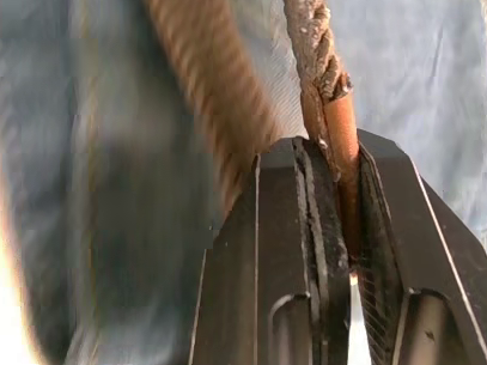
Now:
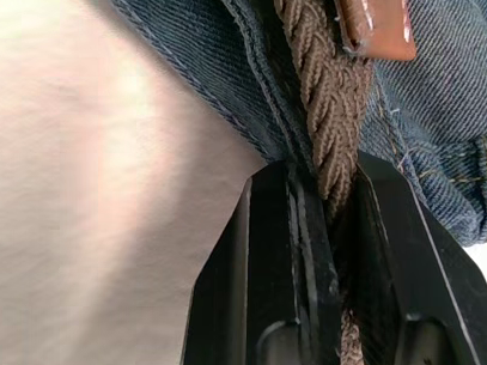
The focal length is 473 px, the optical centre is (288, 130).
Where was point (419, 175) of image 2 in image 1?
hidden
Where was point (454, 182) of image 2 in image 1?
hidden
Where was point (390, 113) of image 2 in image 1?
hidden
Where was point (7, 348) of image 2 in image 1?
out of view
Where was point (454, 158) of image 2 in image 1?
hidden
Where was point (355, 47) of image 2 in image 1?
moved
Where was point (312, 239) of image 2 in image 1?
on the gripper
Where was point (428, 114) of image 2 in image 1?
hidden
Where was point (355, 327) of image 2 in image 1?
on the gripper
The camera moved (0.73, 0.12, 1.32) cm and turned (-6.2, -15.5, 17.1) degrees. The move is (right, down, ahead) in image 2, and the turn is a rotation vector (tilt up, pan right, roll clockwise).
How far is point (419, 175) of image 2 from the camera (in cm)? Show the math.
In image 1: hidden, so can't triangulate
Depth by eye ≈ 10.9 cm
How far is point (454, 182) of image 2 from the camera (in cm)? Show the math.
In image 1: hidden, so can't triangulate
Depth by eye ≈ 11.2 cm
